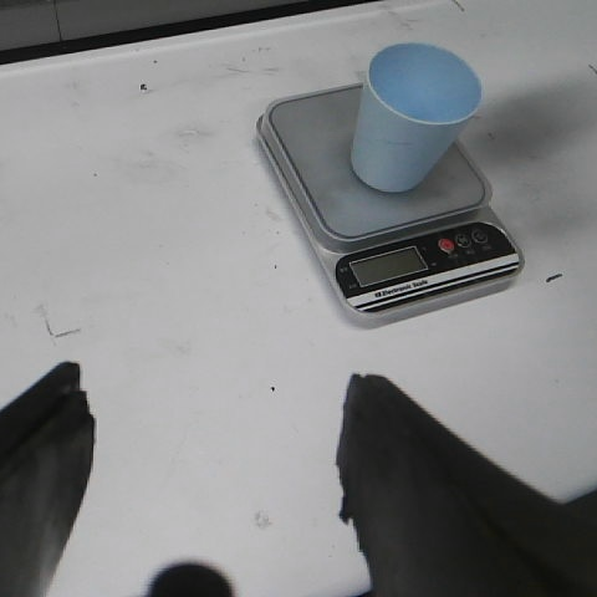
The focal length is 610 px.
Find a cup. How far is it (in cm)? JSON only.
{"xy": [421, 92], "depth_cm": 43.5}
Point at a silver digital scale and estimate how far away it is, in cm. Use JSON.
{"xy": [421, 249], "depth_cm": 44.6}
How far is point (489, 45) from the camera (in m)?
0.617
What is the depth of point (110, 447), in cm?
37.4
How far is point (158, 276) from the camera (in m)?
0.441
